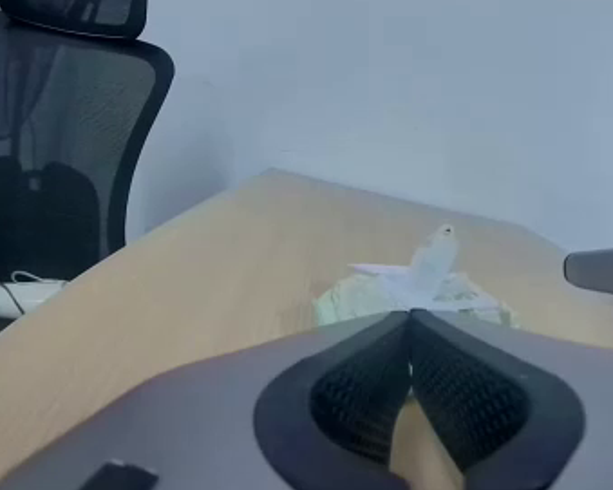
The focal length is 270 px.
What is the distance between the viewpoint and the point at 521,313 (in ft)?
0.957

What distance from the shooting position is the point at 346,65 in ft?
2.453

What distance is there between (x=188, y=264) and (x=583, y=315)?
538mm

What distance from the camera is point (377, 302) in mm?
198

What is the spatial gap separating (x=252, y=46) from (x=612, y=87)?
1519 mm

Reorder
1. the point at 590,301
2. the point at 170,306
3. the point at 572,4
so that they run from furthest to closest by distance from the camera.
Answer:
the point at 572,4 > the point at 590,301 > the point at 170,306

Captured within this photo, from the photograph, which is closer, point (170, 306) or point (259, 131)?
point (170, 306)

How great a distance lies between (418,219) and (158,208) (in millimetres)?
903

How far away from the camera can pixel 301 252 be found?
378 mm

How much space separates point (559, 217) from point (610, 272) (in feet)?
3.749

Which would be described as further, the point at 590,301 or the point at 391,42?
the point at 391,42

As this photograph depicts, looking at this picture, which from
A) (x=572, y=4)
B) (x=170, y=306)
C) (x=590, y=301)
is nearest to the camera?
(x=170, y=306)

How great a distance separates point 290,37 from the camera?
0.741 m

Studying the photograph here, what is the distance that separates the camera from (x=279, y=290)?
294 mm

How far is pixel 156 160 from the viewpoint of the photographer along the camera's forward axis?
0.955 meters

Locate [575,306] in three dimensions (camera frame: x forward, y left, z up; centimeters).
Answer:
(30.6, -41.7, -13.0)

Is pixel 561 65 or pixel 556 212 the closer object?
pixel 561 65

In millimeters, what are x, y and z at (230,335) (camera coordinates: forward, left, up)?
(226, 60, -70)

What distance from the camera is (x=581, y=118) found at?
0.641m

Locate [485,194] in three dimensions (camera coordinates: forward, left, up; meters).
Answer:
(0.830, -0.639, 0.168)

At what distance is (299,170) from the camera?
0.897 metres

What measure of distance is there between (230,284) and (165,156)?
849 millimetres

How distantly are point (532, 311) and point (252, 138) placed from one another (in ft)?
2.898
